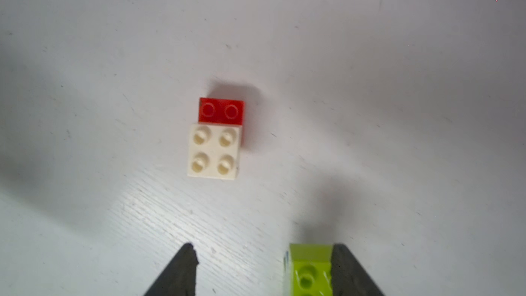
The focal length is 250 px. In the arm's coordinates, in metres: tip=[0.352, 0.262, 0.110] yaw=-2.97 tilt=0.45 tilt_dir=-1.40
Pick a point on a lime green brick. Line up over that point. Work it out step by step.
Lime green brick: at (309, 258)
Going straight down, the gripper lands at: (258, 184)
Offset right in the image: about 0.029 m
Offset up in the image: about -0.025 m
Image right, in the arm's axes = (cos(yaw), sin(yaw)) = (cos(-2.97), sin(-2.97)) = (-0.985, -0.171)
Image up, in the arm's axes = (-sin(yaw), cos(yaw)) = (0.171, -0.985)
Move = offset right * image right + offset up * image up = 0.029 * (-0.985, -0.171) + (-0.025) * (0.171, -0.985) = (-0.033, 0.020) m
Target = tip + move = (0.352, 0.262) + (-0.033, 0.020) = (0.319, 0.282) m
Length of the move = sqrt((-0.033)^2 + 0.020^2) = 0.039 m
Lined up already (within 0.02 m)? 0.039 >= 0.02, so no
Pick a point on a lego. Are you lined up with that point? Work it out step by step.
Lego: at (214, 141)
Going straight down, the gripper lands at: (258, 184)
Offset right in the image: about -0.028 m
Offset up in the image: about 0.034 m
Image right, in the arm's axes = (cos(yaw), sin(yaw)) = (cos(-2.97), sin(-2.97)) = (-0.985, -0.171)
Image up, in the arm's axes = (-sin(yaw), cos(yaw)) = (0.171, -0.985)
Move = offset right * image right + offset up * image up = -0.028 * (-0.985, -0.171) + 0.034 * (0.171, -0.985) = (0.033, -0.029) m
Target = tip + move = (0.352, 0.262) + (0.033, -0.029) = (0.385, 0.233) m
Length of the move = sqrt(0.033^2 + (-0.029)^2) = 0.044 m
Lined up (within 0.02 m)? 0.044 >= 0.02, so no
